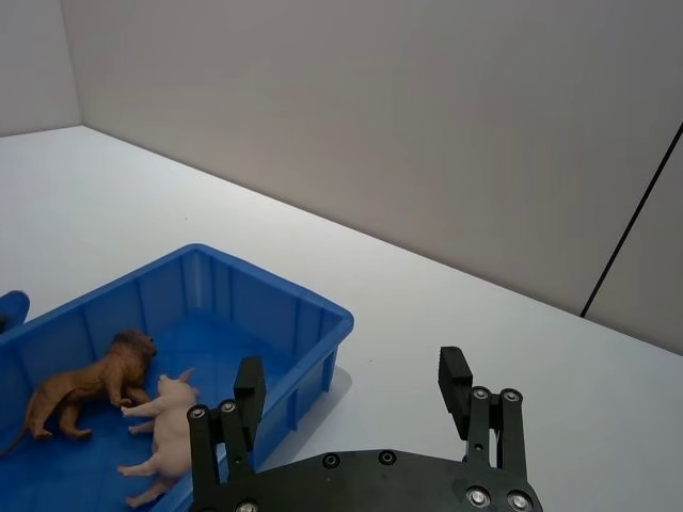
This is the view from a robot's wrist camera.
Taking the spot at (269,332) as the closer one, how much farther is the spot at (539,176)? Answer in cm.

8.0 cm

Let me know the depth of the spot at (284,31). Answer in cm.

54.9 cm

From the camera, how far is the spot at (232,159)? Answer in cm.

68.7 cm

